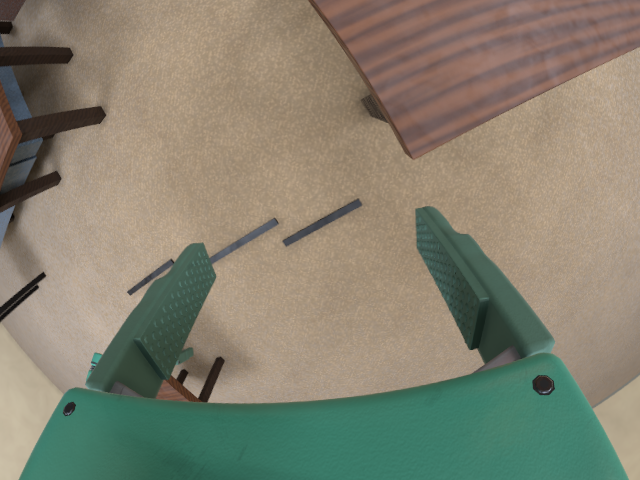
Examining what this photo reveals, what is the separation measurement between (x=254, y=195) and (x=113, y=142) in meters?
0.741

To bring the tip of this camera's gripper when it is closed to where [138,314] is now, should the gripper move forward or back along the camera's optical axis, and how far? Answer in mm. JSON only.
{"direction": "back", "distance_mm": 51}

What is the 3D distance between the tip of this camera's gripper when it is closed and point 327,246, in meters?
1.110

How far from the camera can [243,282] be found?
1370 mm

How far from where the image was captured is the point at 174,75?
98.6 centimetres

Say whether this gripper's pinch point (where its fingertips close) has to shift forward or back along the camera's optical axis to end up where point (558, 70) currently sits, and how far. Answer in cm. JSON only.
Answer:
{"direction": "forward", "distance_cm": 10.7}

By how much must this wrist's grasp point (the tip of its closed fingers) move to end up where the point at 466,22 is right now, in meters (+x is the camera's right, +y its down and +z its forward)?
(0.170, -0.247, 0.104)

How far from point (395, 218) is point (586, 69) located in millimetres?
948

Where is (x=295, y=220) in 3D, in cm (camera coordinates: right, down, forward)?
(-9.9, -7.9, 121.7)

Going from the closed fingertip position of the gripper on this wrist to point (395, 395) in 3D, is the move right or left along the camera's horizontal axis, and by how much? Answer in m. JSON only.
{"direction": "right", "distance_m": 0.018}

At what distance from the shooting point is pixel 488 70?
27.1cm

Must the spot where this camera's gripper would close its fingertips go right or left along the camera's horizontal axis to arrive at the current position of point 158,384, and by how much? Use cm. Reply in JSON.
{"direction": "left", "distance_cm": 5.4}

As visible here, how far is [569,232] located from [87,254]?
2.592 metres

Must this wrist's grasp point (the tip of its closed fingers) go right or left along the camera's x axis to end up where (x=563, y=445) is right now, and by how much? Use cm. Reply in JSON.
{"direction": "right", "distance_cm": 4.0}

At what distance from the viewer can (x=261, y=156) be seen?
1.114 m

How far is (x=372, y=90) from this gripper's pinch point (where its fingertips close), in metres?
0.245

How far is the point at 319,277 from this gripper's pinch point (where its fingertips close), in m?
1.189

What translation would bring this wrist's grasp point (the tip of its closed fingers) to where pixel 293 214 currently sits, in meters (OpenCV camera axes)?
(-0.101, -0.105, 1.060)

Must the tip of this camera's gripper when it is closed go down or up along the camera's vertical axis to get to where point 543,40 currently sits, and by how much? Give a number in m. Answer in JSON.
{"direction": "up", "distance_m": 0.247}

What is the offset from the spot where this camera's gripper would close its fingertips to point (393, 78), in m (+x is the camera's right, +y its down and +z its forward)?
(0.085, -0.178, 0.144)
